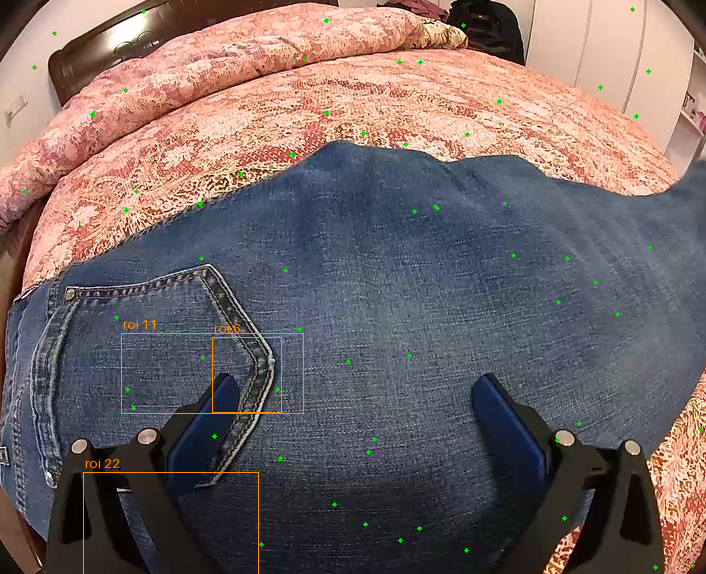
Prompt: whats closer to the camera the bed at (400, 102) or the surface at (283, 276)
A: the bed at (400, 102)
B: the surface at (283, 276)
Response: B

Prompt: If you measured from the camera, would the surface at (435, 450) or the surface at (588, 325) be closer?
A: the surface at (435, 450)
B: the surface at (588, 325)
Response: A

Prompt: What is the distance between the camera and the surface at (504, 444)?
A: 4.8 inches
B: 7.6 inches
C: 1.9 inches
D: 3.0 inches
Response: D

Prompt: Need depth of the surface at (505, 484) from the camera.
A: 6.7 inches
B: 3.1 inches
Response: B

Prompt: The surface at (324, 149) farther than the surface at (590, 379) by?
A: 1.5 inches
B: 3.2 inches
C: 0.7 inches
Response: B

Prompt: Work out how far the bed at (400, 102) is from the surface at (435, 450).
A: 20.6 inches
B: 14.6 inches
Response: B

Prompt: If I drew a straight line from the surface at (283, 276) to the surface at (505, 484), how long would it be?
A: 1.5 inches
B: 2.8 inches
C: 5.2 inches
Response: C

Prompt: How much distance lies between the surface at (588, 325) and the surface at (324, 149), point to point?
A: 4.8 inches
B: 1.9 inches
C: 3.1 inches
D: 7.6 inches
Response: D

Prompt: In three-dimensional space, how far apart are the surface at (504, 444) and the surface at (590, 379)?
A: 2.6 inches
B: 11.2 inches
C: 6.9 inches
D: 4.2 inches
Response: A

